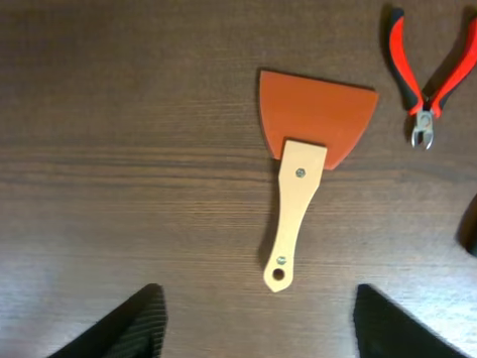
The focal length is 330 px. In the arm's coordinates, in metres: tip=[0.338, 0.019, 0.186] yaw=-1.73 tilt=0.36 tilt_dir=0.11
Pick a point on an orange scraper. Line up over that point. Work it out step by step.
Orange scraper: at (315, 111)
Where the gripper would land: (278, 203)
Offset right in the picture ~ 0.030 m
Offset up in the picture ~ 0.079 m
Picture right, in the arm's axes = (cos(yaw), sin(yaw)) = (cos(-1.73), sin(-1.73)) = (-0.159, -0.987)
Picture up, in the arm's axes = (-sin(yaw), cos(yaw)) = (0.987, -0.159)
Move = offset right * picture right + offset up * picture up = 0.030 * (-0.159, -0.987) + 0.079 * (0.987, -0.159) = (0.073, -0.042) m
Target = tip + move = (0.338, 0.019) + (0.073, -0.042) = (0.411, -0.023) m
Distance to move = sqrt(0.073**2 + (-0.042)**2) = 0.084 m
Lined up before the move (within 0.02 m)? 0.084 >= 0.02, so no
